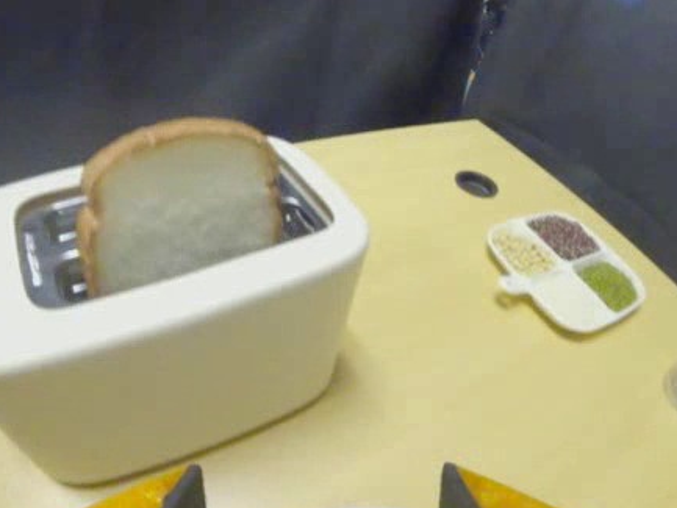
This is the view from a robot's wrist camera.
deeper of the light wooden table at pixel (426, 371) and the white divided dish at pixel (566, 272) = The white divided dish
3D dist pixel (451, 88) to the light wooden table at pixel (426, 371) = 60.8 cm
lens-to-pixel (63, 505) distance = 25.0 cm
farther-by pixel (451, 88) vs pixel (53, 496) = 55.3 cm
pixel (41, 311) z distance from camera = 17.5 cm
